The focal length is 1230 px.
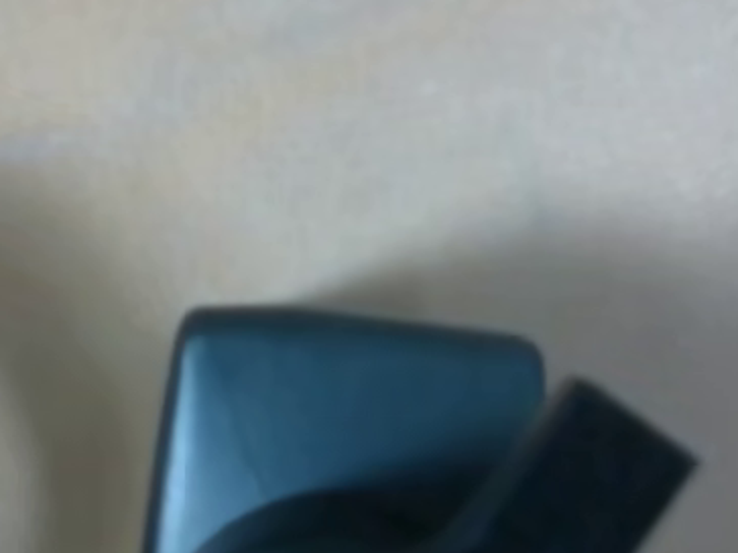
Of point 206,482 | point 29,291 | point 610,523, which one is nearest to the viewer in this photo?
point 610,523

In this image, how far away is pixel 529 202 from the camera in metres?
0.21

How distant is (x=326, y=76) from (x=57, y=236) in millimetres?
52

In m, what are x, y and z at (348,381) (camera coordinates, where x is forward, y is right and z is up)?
(0.101, -0.002, -0.009)

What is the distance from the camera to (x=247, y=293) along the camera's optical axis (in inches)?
7.99

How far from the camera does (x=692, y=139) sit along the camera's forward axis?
20.8 cm

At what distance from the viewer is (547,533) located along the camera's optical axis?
7.2 cm

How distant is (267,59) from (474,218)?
0.04 metres

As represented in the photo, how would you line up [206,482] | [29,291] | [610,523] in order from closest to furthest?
[610,523] < [206,482] < [29,291]

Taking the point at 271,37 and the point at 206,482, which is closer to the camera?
the point at 206,482

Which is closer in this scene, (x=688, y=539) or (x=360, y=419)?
(x=360, y=419)

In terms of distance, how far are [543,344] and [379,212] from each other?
35 mm

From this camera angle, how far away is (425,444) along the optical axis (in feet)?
0.33

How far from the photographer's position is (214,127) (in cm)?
20.3

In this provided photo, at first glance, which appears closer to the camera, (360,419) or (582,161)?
(360,419)

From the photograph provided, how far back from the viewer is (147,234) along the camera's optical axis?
20.2cm

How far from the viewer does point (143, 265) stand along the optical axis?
7.96 inches

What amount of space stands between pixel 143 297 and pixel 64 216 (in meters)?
0.02

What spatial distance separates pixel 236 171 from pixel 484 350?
0.11 meters

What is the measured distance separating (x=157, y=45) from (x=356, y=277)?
0.05 metres

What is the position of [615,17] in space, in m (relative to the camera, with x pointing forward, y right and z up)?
(0.208, 0.041, 0.043)

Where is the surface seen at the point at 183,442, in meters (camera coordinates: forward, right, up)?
(0.100, -0.015, -0.013)

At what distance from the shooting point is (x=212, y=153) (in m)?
0.20
